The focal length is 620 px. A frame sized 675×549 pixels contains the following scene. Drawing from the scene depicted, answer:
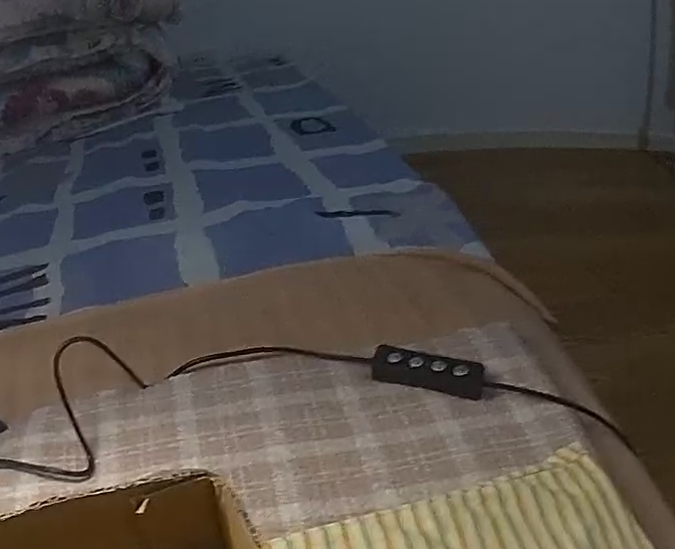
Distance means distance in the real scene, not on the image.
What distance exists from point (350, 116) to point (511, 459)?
28.02 inches

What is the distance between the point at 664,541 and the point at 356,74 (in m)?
1.46

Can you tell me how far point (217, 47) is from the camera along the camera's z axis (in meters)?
1.45

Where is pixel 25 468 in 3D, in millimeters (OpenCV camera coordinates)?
(-183, 111, 318)

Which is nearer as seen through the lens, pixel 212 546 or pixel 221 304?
pixel 212 546

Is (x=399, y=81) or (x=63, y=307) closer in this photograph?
(x=63, y=307)

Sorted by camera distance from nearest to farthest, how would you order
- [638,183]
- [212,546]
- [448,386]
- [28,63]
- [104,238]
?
[212,546]
[448,386]
[104,238]
[28,63]
[638,183]

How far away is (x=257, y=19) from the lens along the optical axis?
1444 mm

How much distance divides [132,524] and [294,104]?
0.88 meters

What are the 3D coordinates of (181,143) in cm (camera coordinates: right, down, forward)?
(-21.4, -19.6, 86.9)

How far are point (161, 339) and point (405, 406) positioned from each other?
18.1cm

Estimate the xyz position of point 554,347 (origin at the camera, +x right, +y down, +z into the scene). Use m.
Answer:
(0.159, 0.043, 0.431)

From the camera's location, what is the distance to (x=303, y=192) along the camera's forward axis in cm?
68.0

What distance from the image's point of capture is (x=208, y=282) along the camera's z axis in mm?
517

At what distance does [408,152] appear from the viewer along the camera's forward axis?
67.79 inches

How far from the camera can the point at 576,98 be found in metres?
1.75

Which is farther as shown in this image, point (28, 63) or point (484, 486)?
point (28, 63)

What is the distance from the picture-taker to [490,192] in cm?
150.1

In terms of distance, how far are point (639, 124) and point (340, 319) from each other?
1816 millimetres

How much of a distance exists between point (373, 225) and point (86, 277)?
0.27 meters

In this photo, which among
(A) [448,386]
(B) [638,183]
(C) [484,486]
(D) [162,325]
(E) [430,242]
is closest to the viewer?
(C) [484,486]

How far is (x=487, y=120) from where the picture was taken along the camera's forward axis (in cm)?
173.9

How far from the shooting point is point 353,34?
1.53 metres
